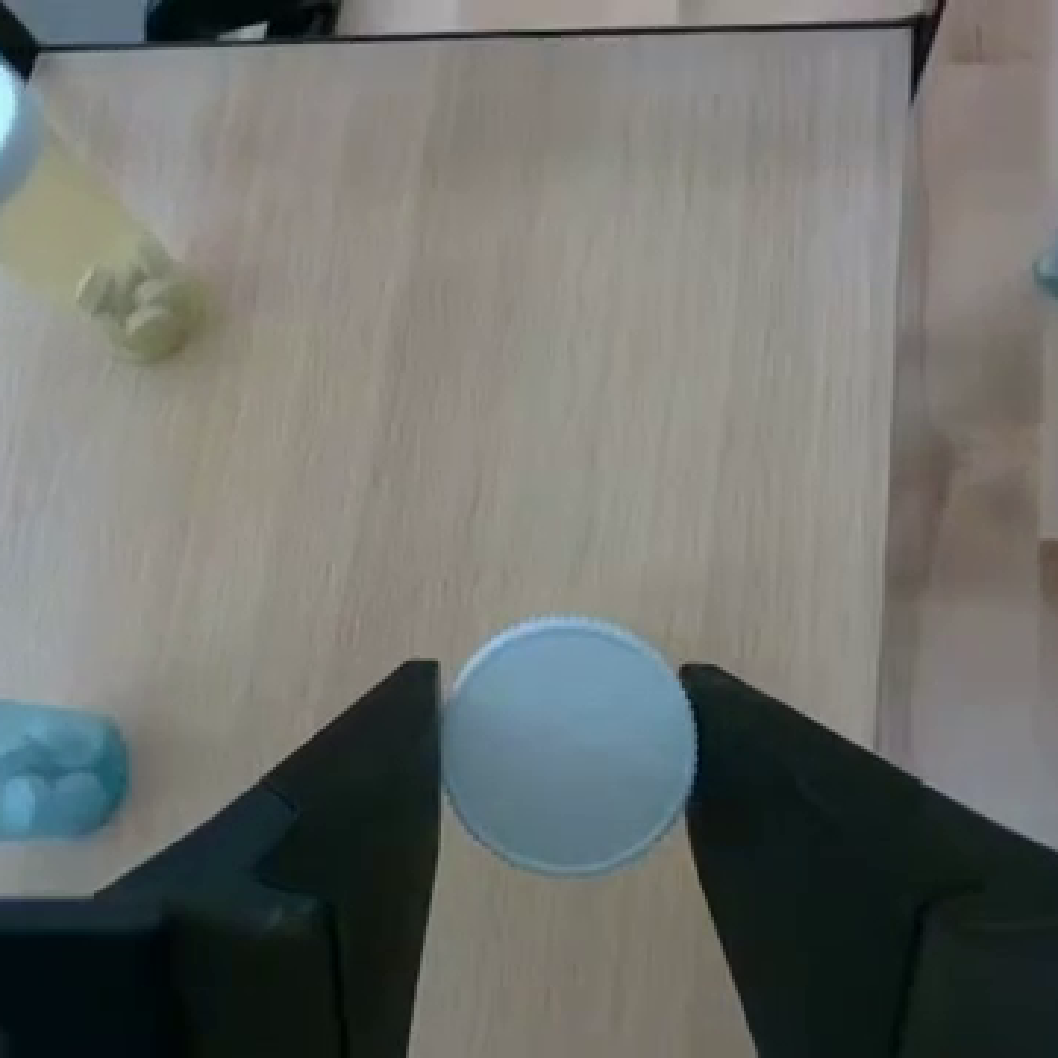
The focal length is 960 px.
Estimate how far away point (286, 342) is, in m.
0.193
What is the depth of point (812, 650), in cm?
15.7
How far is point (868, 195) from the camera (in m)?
0.174
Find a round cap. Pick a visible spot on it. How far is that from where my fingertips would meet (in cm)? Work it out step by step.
Where the fingertips would meet: pixel (564, 704), depth ≈ 11.0 cm
Round cap: pixel (568, 724), depth ≈ 10.0 cm
Ahead = object depth - fingertip depth = 10.0 - 11.0 = -1.0 cm
Right of the fingertips ≈ 0.0 cm
Down from the fingertips ≈ 0.1 cm
Total distance = sqrt(ahead^2 + right^2 + down^2) = sqrt((-1.0)^2 + 0.0^2 + 0.1^2) = 1.0 cm
